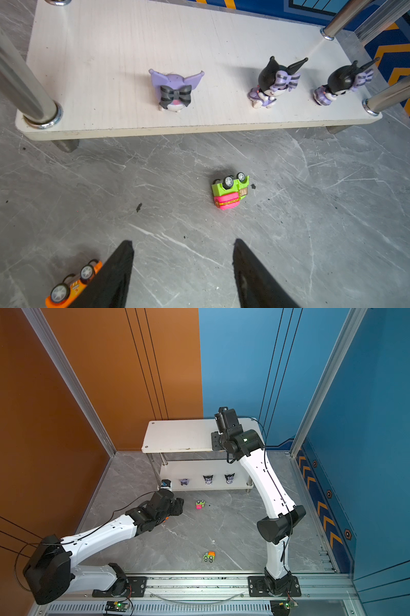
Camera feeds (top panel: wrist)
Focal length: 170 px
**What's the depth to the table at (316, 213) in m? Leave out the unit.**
0.294

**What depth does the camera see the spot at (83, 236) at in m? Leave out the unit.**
0.175

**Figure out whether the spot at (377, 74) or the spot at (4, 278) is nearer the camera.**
spot at (4, 278)

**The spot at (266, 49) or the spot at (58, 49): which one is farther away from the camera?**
spot at (266, 49)

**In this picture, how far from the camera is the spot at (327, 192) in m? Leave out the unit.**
0.316

